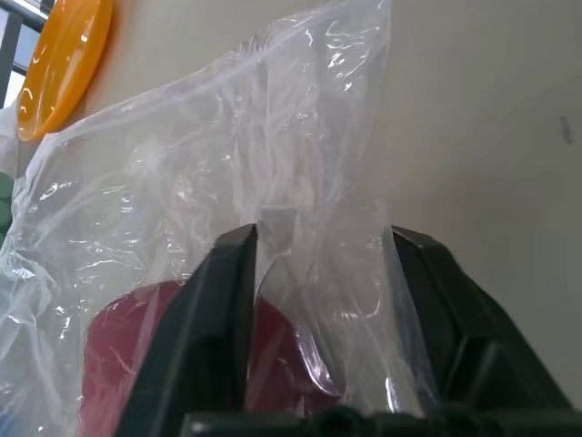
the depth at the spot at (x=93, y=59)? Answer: It's roughly 30.2 cm from the lens.
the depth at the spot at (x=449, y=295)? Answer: It's roughly 6.8 cm from the lens.
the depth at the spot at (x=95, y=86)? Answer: It's roughly 30.4 cm from the lens.
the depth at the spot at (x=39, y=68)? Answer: It's roughly 36.6 cm from the lens.
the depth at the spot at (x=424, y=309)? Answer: It's roughly 7.4 cm from the lens.
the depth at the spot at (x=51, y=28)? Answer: It's roughly 36.3 cm from the lens.
